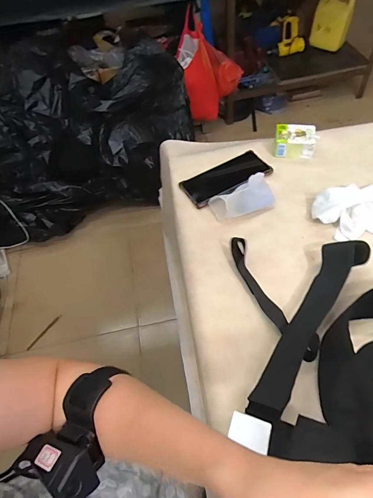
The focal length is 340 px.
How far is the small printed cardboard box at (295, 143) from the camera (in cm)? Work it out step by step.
Edge pixels: (274, 141), (316, 141)
Real span ≈ 8.2 cm
Span in pixels = 316 − 274 = 42 px
Distance = focal length × real span / span in pixels = 340 × 8.2 / 42 = 66.4 cm
